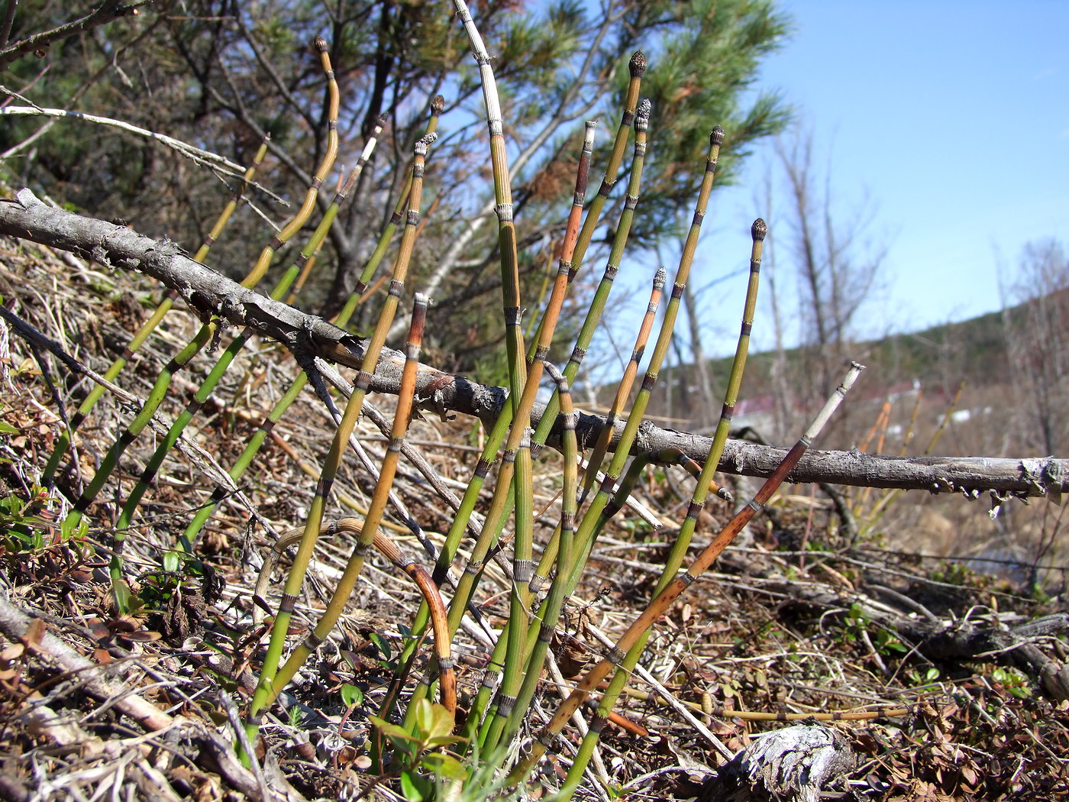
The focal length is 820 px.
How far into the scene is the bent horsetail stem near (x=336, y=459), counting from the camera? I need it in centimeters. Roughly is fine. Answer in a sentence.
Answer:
In camera coordinates, the bent horsetail stem near (x=336, y=459) has a depth of 40 centimeters.
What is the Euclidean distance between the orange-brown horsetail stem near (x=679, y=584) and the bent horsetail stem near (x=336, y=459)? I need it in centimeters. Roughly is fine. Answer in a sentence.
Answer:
The segment joining the orange-brown horsetail stem near (x=679, y=584) and the bent horsetail stem near (x=336, y=459) has a length of 18 centimeters.
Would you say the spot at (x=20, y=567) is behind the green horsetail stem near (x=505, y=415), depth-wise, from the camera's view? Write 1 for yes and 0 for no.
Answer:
1
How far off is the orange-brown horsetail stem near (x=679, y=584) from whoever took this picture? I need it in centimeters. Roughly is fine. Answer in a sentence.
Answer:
Along the camera's viewing axis, the orange-brown horsetail stem near (x=679, y=584) is 42 centimeters out.
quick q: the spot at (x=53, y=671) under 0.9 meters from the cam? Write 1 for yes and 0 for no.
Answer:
1
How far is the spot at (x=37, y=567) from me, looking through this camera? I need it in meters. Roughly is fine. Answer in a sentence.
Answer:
The depth of the spot at (x=37, y=567) is 0.52 meters.
